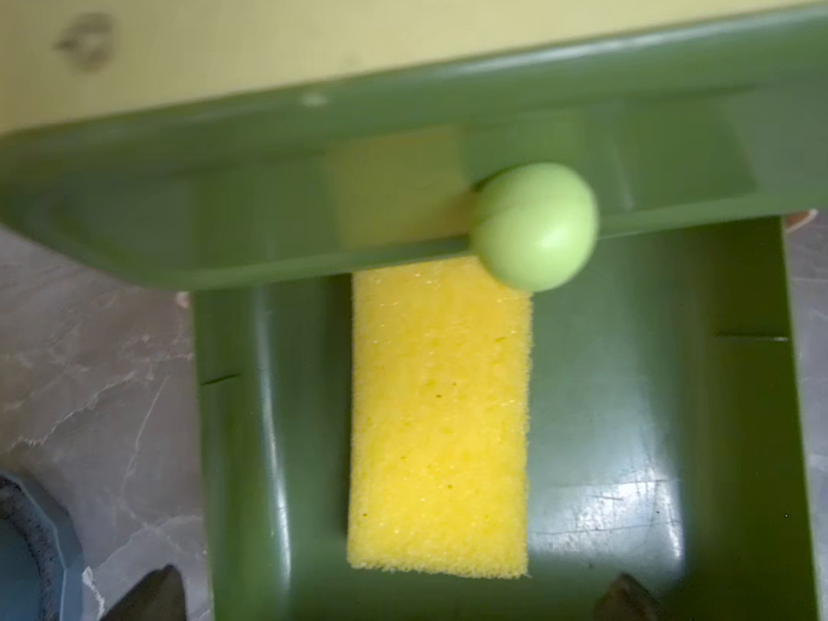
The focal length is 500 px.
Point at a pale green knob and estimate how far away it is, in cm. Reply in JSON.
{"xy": [535, 226], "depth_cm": 9.1}
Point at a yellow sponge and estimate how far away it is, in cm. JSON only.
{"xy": [440, 418], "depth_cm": 18.7}
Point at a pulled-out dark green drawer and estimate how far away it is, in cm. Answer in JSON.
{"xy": [744, 427], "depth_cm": 17.9}
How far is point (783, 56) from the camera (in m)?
0.067
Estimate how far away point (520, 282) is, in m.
0.097
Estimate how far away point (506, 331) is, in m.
0.187
